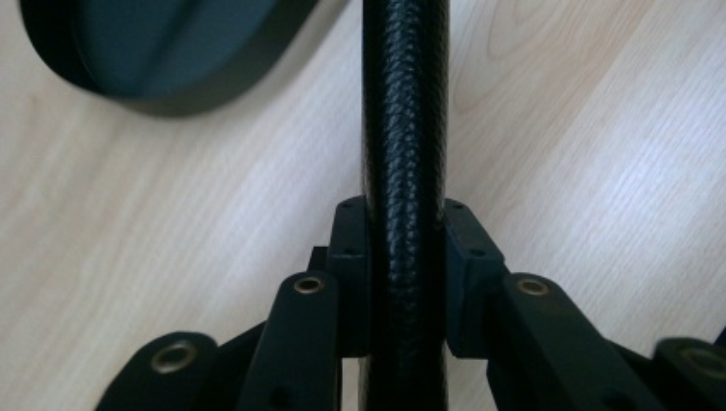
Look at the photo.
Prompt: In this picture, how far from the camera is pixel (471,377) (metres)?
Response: 0.168 metres.

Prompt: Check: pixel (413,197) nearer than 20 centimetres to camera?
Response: Yes.

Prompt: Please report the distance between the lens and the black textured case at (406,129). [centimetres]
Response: 8.8 centimetres.

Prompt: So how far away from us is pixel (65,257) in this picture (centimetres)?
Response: 21.2 centimetres.

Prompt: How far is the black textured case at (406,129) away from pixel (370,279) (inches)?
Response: 1.4 inches.

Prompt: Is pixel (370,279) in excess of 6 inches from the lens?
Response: No.

